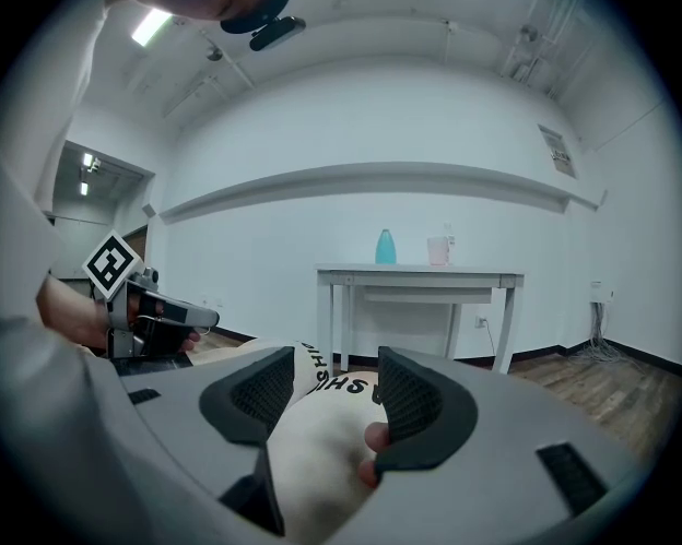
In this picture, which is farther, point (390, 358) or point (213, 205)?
point (213, 205)

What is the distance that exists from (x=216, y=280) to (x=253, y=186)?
1028 mm

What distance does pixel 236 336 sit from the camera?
142.7 cm

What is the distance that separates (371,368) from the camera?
1.105 metres

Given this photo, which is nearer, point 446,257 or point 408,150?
point 446,257

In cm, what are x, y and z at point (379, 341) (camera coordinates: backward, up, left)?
(-111.7, -49.1, -27.6)

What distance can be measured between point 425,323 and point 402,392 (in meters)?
1.155

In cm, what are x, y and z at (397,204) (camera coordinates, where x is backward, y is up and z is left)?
(-109.7, 48.2, -40.3)

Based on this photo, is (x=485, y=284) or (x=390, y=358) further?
(x=485, y=284)

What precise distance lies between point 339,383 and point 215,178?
80.52 inches

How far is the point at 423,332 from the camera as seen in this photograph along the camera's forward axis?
1047 millimetres

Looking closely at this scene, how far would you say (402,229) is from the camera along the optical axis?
1.097 meters

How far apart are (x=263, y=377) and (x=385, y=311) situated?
3.652 ft

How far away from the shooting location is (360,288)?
44.56 inches

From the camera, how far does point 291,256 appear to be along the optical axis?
1.286m

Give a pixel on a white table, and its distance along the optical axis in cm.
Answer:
(425, 277), 51.6 cm

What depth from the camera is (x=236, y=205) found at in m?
1.411

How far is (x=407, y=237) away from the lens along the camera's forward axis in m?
1.092
